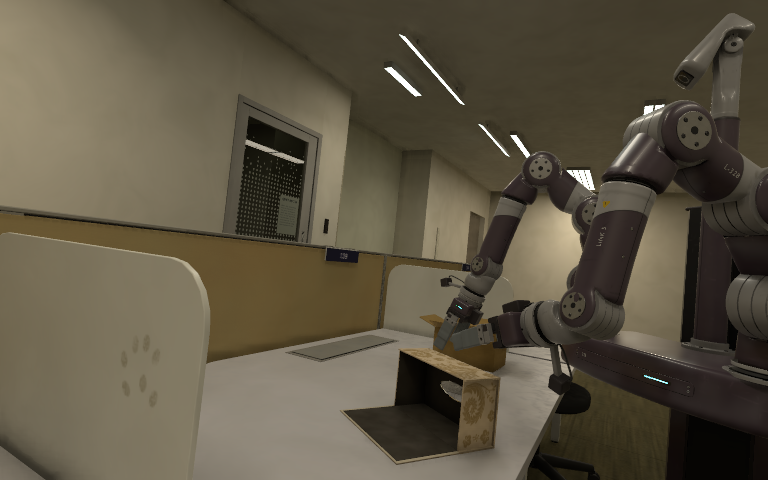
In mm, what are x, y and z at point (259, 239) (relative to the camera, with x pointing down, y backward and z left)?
(-2, -1273, 380)

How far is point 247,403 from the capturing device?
2.778ft

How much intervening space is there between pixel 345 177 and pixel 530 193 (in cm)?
413.1

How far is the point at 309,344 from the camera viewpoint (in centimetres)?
143.8

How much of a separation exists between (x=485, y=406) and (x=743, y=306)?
42.4 cm

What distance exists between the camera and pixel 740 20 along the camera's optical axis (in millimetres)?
819

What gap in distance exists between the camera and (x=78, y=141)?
2141 mm

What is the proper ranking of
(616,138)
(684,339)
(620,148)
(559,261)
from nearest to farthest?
(684,339)
(616,138)
(620,148)
(559,261)

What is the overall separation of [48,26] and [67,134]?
503mm

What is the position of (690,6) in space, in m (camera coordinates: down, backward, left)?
(-1.353, -2.420, -1.776)

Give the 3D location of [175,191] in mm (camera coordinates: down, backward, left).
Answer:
(-304, -2620, 1308)

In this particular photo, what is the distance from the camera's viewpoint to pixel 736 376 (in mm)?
606

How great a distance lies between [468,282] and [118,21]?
2424 millimetres

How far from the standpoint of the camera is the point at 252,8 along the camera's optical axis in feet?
9.49

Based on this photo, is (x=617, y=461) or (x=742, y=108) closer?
(x=617, y=461)

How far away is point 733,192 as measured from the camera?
57.5cm

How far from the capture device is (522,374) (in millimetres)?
1318

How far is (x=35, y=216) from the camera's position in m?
0.79

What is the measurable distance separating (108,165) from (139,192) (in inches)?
8.51

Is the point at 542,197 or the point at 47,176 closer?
the point at 47,176

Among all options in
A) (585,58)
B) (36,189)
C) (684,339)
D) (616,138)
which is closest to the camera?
(684,339)

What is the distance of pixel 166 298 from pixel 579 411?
2.04 meters

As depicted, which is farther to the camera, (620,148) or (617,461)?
(620,148)
